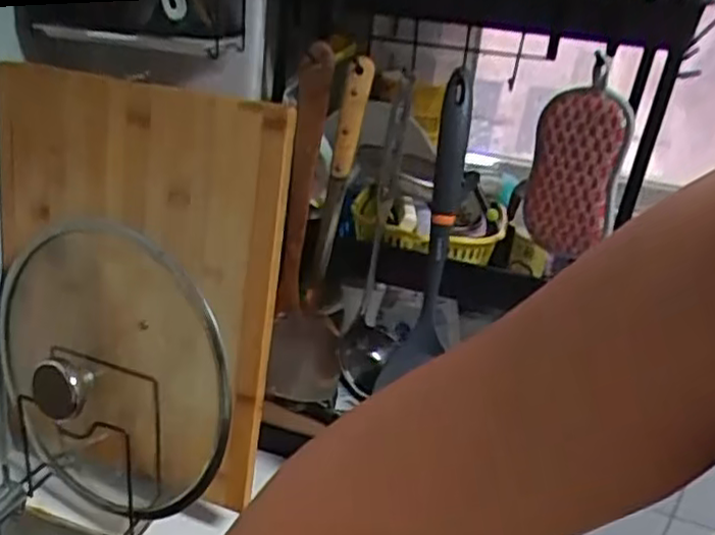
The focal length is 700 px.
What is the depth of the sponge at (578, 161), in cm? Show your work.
Edge pixels: (595, 86), (553, 255)
Real size ≈ 15.9 cm
Size in the image = √((595 − 553)² + (255 − 86)²) = 174 px
Distance from the camera = focal length × real size / size in the image = 700 × 15.9 / 174 = 64.0 cm
